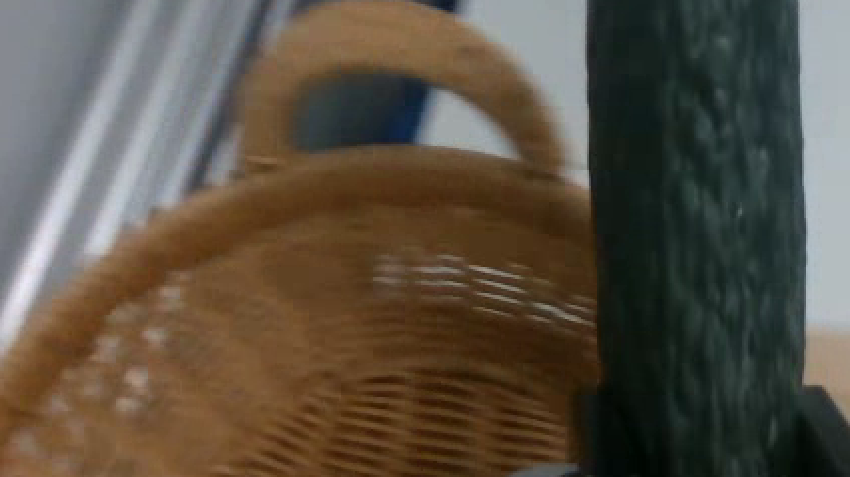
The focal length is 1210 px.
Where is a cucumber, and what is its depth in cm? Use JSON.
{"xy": [696, 155], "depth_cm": 14.5}
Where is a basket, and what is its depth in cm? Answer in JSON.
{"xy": [241, 415], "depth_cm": 38.0}
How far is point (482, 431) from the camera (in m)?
0.37
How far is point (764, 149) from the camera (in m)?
0.15
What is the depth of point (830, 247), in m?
0.40
